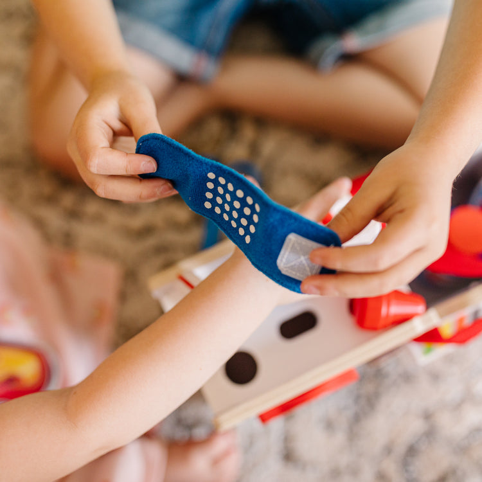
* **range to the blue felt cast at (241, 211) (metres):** 0.435
